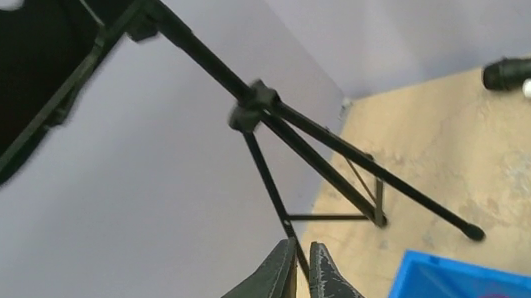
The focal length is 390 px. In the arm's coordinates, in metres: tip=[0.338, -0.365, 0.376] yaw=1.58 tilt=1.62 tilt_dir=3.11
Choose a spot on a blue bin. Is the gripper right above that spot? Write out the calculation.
Blue bin: pixel (431, 283)
Where the gripper would land: below the picture
Gap right in the picture: about -0.056 m
Gap up in the picture: about 0.139 m
Picture right, in the arm's axes = (cos(yaw), sin(yaw)) = (cos(1.58), sin(1.58)) = (-0.009, 1.000)
Picture up, in the arm's axes = (-sin(yaw), cos(yaw)) = (-1.000, -0.009)
Move = gap right * picture right + gap up * picture up = -0.056 * (-0.009, 1.000) + 0.139 * (-1.000, -0.009) = (-0.138, -0.057) m
Goal = tip + move = (0.338, -0.365) + (-0.138, -0.057) = (0.200, -0.422) m
Distance to move = sqrt((-0.138)^2 + (-0.057)^2) = 0.149 m
Lined up (within 0.02 m)? 0.149 >= 0.02, so no
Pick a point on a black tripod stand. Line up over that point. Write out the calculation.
Black tripod stand: pixel (260, 104)
Where the gripper would land: below the picture
Gap right in the picture: about -0.107 m
Gap up in the picture: about 0.259 m
Picture right, in the arm's axes = (cos(yaw), sin(yaw)) = (cos(1.58), sin(1.58)) = (-0.009, 1.000)
Picture up, in the arm's axes = (-sin(yaw), cos(yaw)) = (-1.000, -0.009)
Move = gap right * picture right + gap up * picture up = -0.107 * (-0.009, 1.000) + 0.259 * (-1.000, -0.009) = (-0.258, -0.109) m
Goal = tip + move = (0.338, -0.365) + (-0.258, -0.109) = (0.080, -0.474) m
Distance to move = sqrt((-0.258)^2 + (-0.109)^2) = 0.280 m
Lined up already (within 0.02 m)? 0.280 >= 0.02, so no
